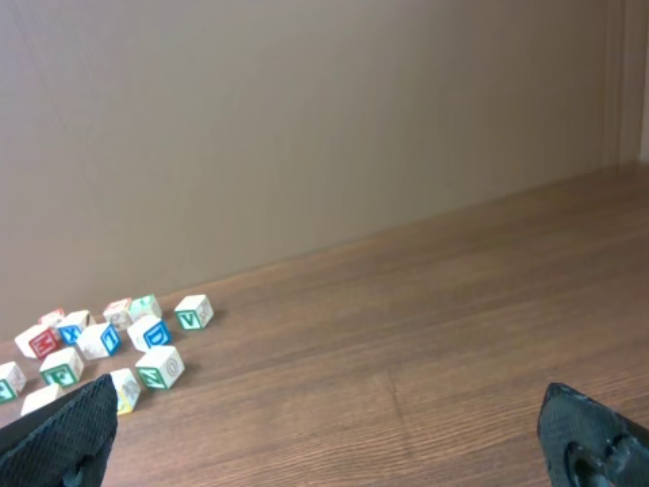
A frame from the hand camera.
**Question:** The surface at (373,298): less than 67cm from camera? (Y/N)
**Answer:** Y

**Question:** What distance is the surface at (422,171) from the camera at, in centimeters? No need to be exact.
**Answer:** ~62cm

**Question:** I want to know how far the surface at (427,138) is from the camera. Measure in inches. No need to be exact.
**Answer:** ~24in

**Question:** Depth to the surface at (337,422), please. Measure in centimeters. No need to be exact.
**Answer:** ~34cm

